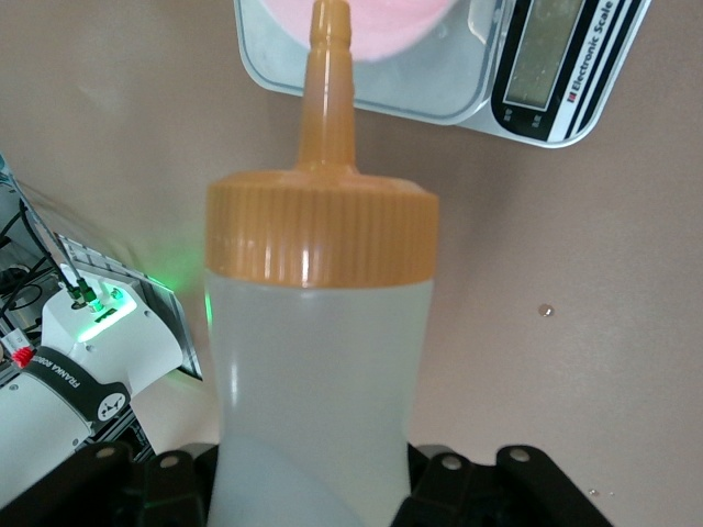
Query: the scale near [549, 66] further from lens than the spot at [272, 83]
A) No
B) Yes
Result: A) No
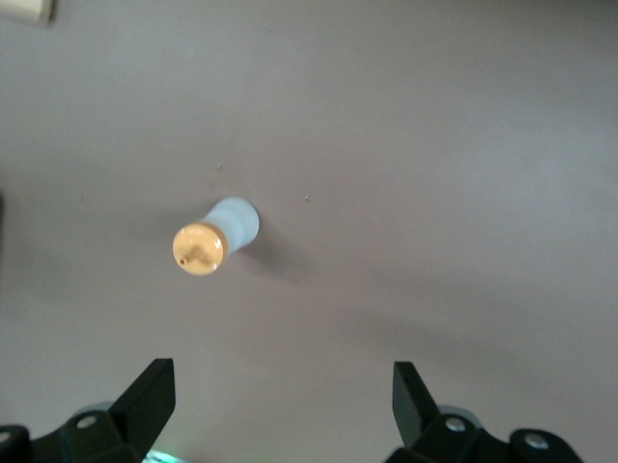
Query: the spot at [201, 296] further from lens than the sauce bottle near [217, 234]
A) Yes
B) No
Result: A) Yes
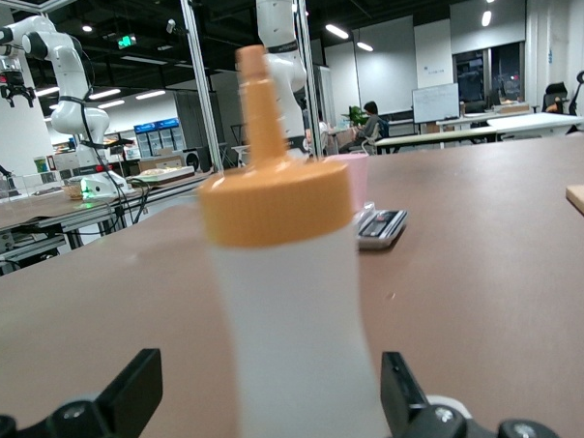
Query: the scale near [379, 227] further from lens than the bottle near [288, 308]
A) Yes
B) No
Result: A) Yes
